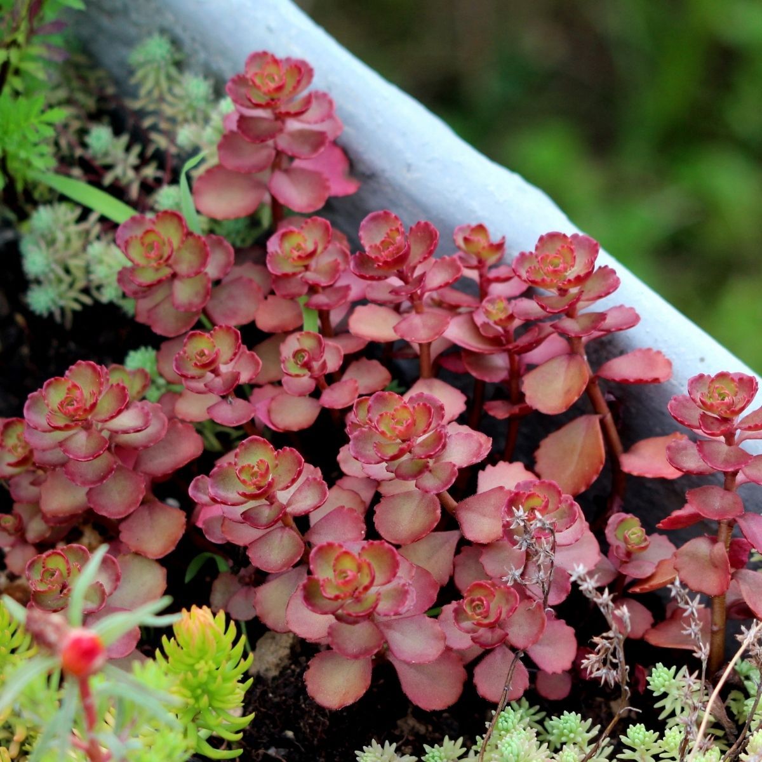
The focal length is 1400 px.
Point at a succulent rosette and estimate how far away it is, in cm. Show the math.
Location: (371, 622)
Edges: (310, 554), (446, 705)
Size in pixels = sqrt((446 - 310)**2 + (705 - 554)**2) = 203 px
Physical size ~ 4.8 cm
Depth = focal length * physical size / size in pixels = 1400 * 4.8 / 203 = 33.1 cm
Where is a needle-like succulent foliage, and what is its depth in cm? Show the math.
Location: (208, 677)
Edges: (194, 606), (223, 758)
Size in pixels = sqrt((223 - 194)**2 + (758 - 606)**2) = 155 px
Physical size ~ 3.5 cm
Depth = focal length * physical size / size in pixels = 1400 * 3.5 / 155 = 31.6 cm
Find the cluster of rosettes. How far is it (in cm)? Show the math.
Location: (93, 461)
Edges: (0, 533), (161, 410)
Size in pixels = sqrt((161 - 0)**2 + (533 - 410)**2) = 203 px
Physical size ~ 5.3 cm
Depth = focal length * physical size / size in pixels = 1400 * 5.3 / 203 = 36.6 cm
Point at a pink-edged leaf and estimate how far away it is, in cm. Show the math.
Location: (572, 454)
Edges: (555, 482), (597, 416)
Size in pixels = sqrt((597 - 555)**2 + (482 - 416)**2) = 78 px
Physical size ~ 2.1 cm
Depth = focal length * physical size / size in pixels = 1400 * 2.1 / 78 = 37.7 cm
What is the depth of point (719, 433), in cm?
34.1
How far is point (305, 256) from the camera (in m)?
0.39
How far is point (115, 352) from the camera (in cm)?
46.8
